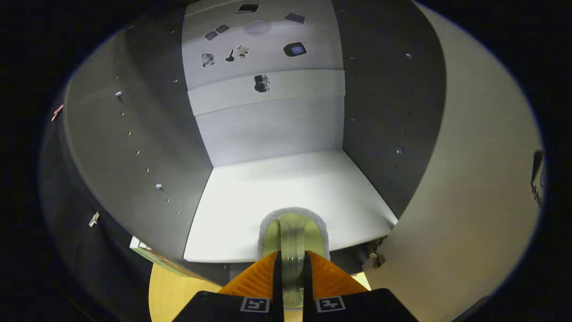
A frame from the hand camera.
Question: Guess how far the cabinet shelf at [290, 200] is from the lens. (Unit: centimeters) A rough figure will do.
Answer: 29 cm

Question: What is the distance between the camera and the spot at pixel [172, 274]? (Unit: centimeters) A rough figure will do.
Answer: 40 cm

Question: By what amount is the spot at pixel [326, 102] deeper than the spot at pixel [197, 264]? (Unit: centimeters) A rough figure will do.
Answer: 15 cm

